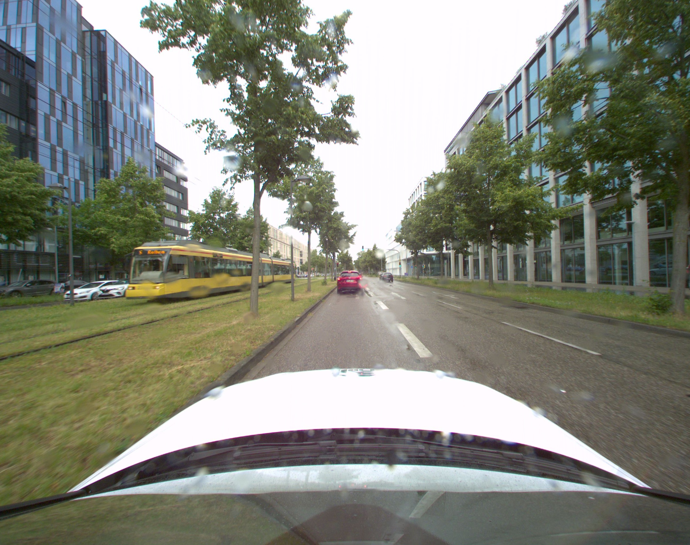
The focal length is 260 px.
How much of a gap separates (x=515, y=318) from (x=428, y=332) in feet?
12.0

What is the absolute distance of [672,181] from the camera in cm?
743

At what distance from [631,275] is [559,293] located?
40.2ft

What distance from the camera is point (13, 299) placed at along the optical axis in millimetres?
18823

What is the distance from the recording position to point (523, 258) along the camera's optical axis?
121 ft

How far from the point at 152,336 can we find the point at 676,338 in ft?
38.4

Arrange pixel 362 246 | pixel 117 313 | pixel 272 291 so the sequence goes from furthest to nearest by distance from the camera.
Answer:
pixel 362 246 > pixel 272 291 > pixel 117 313

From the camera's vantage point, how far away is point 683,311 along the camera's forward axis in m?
7.49

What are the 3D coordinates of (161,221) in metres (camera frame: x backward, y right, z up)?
(-18.70, -13.66, 3.54)

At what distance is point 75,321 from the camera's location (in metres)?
8.19

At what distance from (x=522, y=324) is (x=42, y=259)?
50.0m

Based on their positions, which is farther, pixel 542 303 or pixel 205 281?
pixel 205 281

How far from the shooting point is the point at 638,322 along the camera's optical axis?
679 centimetres

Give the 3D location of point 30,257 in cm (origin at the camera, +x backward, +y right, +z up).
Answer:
(-3169, -3924, 164)

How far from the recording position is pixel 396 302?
1288cm

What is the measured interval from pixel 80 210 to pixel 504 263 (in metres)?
53.2

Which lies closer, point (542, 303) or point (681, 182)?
point (681, 182)

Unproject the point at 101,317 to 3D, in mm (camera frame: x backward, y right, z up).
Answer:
(-8771, -8456, -1574)

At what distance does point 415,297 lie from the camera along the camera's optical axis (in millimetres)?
14644

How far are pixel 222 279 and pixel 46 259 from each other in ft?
111

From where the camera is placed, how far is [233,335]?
5.54 meters

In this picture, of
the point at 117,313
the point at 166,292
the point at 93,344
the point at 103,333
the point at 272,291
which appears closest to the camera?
the point at 93,344

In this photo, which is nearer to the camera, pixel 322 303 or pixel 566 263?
pixel 322 303
